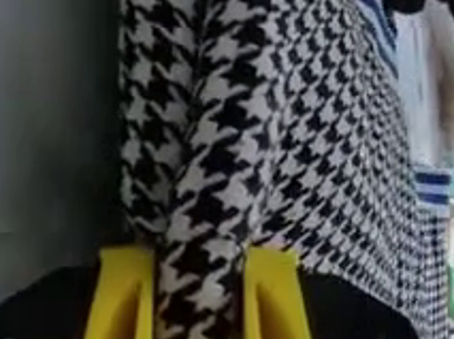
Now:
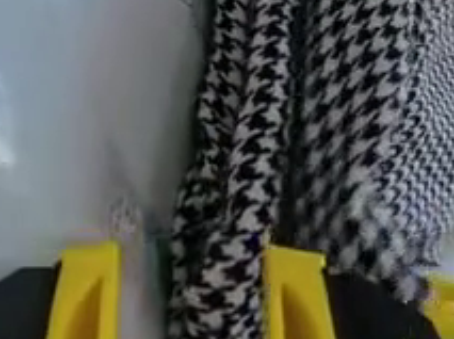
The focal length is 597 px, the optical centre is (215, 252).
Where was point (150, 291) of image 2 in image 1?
out of view
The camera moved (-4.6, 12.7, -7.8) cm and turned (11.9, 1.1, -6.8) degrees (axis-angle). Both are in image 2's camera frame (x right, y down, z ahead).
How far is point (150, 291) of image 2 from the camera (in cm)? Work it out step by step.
Same point in image 1: out of view, so can't triangulate
Depth by eye ~ 20.9 cm
